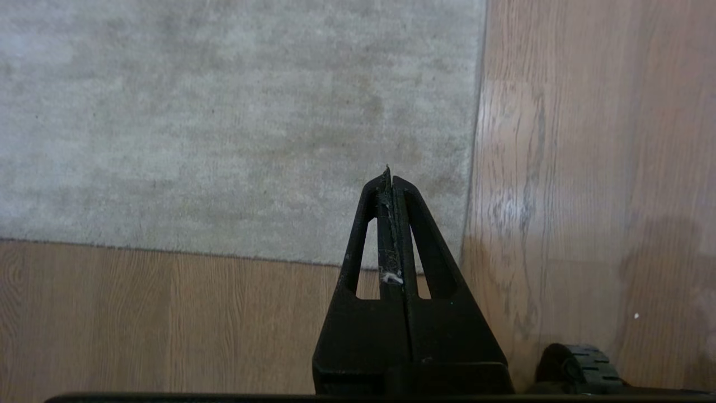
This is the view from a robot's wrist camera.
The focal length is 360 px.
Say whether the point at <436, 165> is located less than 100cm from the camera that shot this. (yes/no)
yes
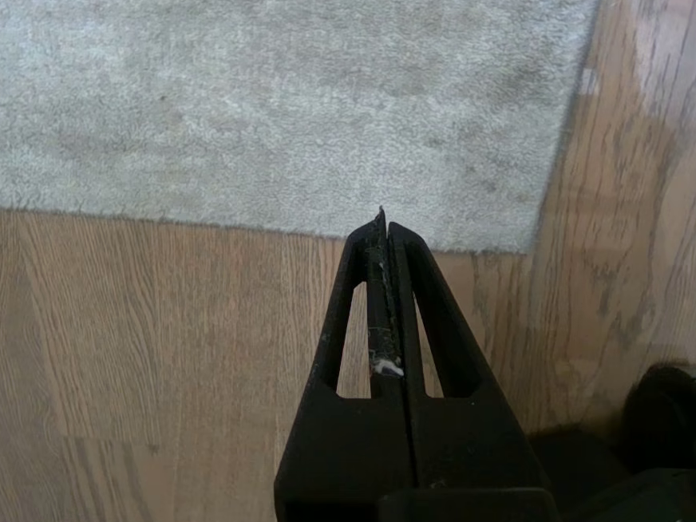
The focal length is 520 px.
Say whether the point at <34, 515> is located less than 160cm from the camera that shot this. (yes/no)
yes
